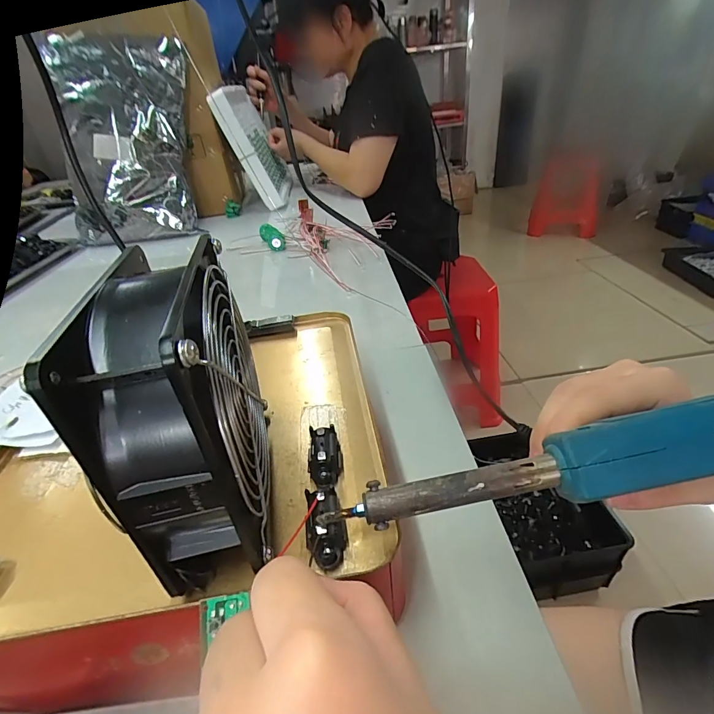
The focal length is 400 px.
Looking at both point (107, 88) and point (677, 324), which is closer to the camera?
point (107, 88)

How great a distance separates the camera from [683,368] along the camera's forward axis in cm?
148.9

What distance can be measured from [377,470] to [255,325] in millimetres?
183

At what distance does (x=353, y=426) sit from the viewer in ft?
0.81

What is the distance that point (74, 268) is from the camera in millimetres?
766

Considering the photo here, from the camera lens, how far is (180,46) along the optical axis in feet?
2.46

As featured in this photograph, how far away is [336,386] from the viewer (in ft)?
0.92

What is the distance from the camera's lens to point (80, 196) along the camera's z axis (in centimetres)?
80.8

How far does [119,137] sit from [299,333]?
2.280 feet

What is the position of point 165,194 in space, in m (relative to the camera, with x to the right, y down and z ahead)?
(-0.381, -0.323, 0.795)

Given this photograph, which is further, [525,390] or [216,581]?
[525,390]

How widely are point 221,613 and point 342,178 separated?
1.01 m

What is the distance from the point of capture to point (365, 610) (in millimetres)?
134

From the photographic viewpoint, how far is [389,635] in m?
0.13

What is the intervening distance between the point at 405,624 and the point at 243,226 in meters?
0.85

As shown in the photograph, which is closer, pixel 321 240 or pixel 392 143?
pixel 321 240

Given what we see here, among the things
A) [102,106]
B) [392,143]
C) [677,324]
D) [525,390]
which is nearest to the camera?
[102,106]

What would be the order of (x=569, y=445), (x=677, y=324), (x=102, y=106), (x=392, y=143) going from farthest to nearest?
(x=677, y=324), (x=392, y=143), (x=102, y=106), (x=569, y=445)

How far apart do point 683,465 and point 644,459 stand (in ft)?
0.04

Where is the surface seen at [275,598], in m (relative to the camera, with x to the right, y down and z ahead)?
(-0.022, 0.064, 0.106)

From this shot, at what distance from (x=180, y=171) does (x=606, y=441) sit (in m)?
0.90

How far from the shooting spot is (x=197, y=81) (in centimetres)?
77.9

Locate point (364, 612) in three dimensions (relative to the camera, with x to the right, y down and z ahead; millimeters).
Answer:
(3, 85, 133)
